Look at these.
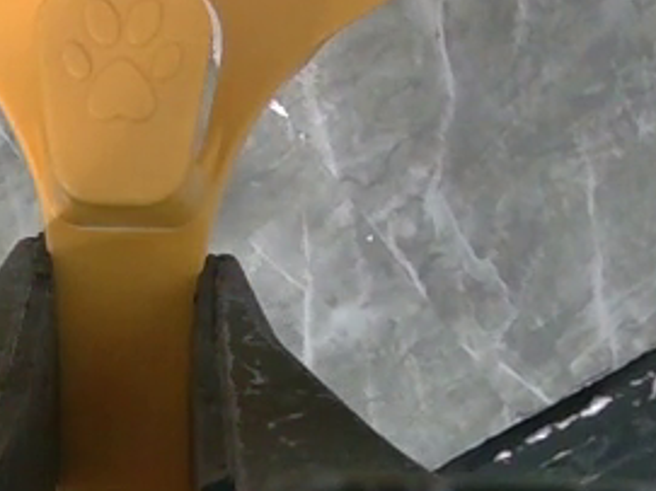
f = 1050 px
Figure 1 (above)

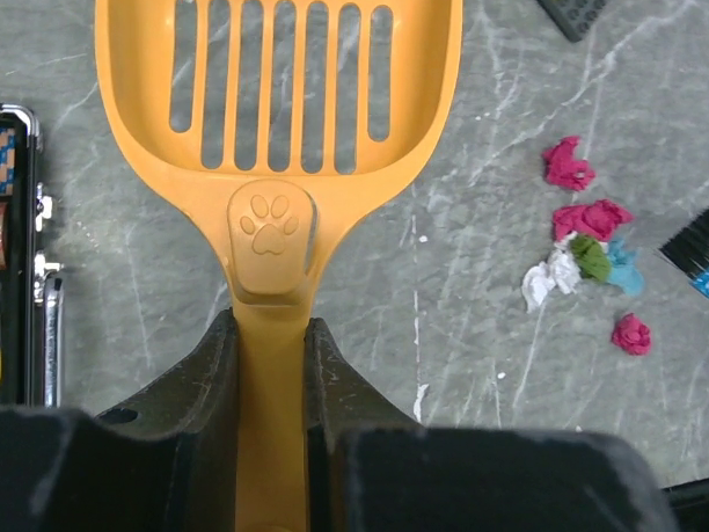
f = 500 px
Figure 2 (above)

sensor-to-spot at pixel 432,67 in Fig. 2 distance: 5.9 in
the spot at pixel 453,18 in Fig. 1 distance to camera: 8.6 in
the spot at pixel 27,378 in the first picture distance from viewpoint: 3.8 in
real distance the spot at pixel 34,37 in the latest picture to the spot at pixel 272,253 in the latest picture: 11.9 in
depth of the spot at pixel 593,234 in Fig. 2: 18.4 in
